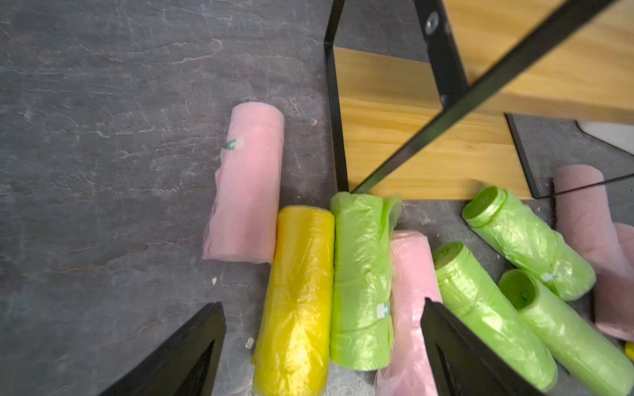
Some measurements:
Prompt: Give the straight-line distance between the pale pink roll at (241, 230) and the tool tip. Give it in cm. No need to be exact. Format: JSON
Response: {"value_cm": 10}

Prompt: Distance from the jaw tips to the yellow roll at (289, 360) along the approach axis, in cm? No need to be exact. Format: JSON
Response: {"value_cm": 3}

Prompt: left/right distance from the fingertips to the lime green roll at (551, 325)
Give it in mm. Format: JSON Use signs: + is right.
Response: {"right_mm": 232}

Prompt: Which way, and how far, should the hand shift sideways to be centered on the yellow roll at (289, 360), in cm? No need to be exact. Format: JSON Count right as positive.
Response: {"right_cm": -2}

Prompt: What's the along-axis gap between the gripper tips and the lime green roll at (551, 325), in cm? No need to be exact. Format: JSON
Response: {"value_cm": 8}

